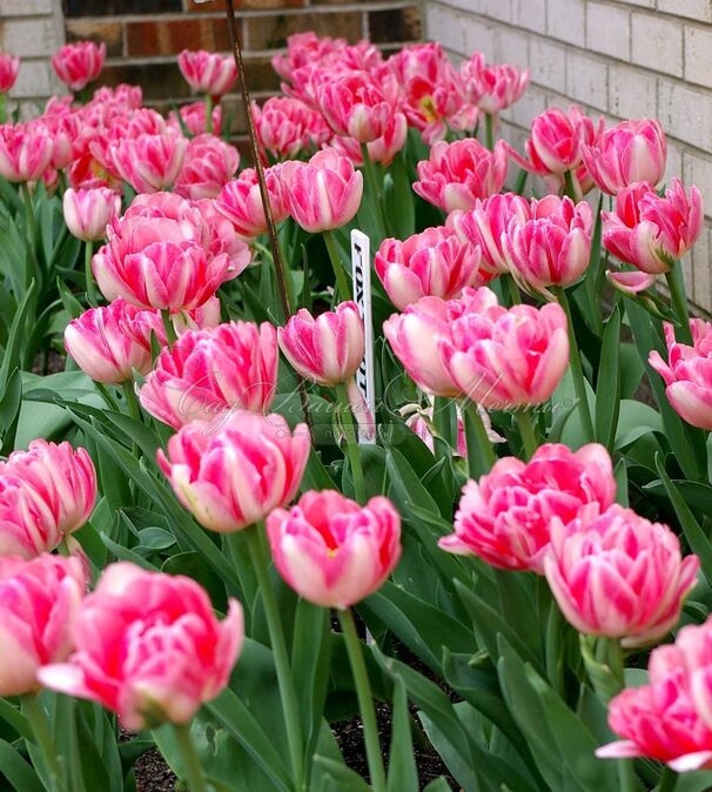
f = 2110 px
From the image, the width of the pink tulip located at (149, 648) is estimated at 86 millimeters.
